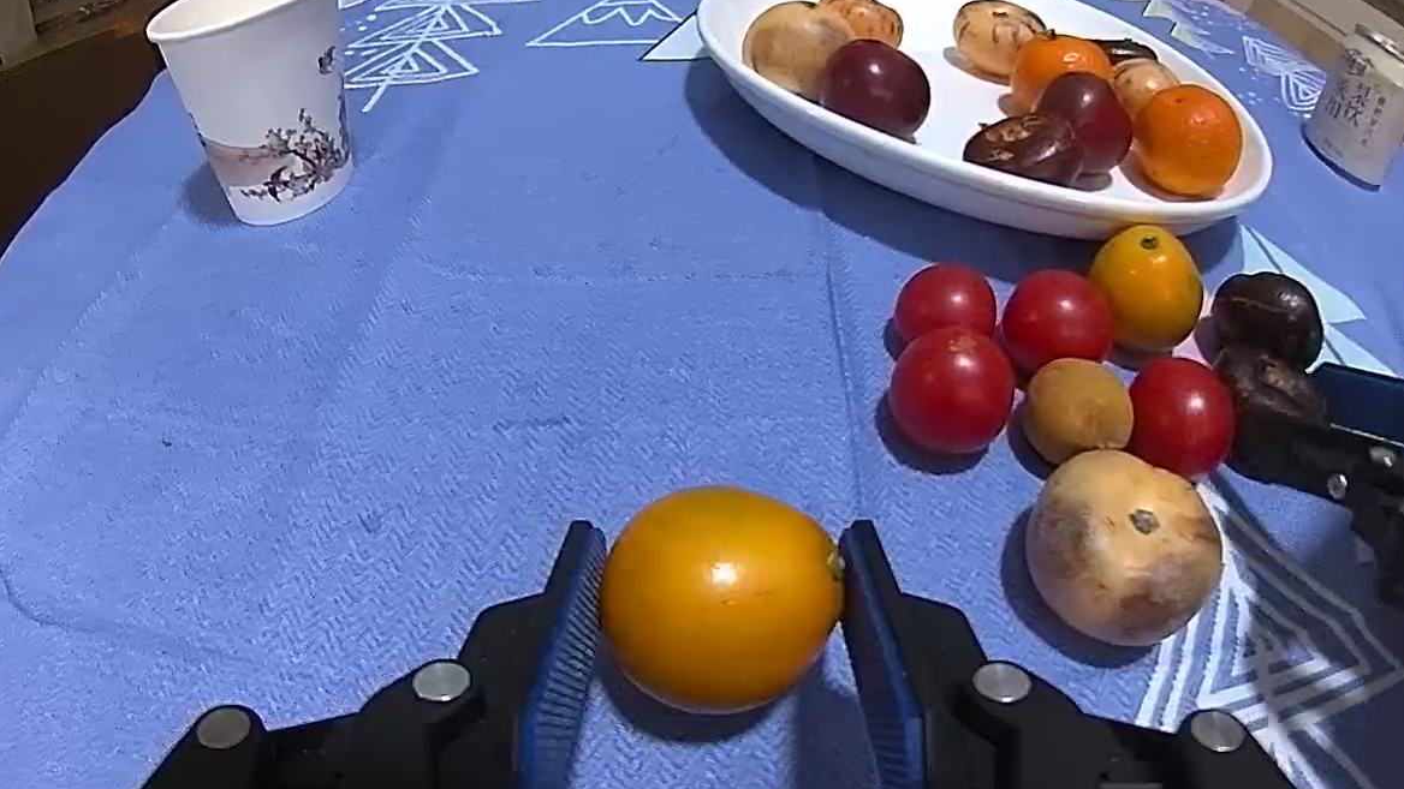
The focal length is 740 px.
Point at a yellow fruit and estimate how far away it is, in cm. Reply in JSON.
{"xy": [719, 580], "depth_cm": 10.1}
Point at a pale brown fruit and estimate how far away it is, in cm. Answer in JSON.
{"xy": [1120, 543], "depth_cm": 12.6}
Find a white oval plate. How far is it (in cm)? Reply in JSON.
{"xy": [926, 168], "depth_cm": 20.2}
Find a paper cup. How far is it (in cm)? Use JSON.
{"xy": [251, 54], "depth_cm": 18.3}
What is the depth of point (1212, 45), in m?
0.430
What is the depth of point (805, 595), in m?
0.104
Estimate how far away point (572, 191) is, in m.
0.243
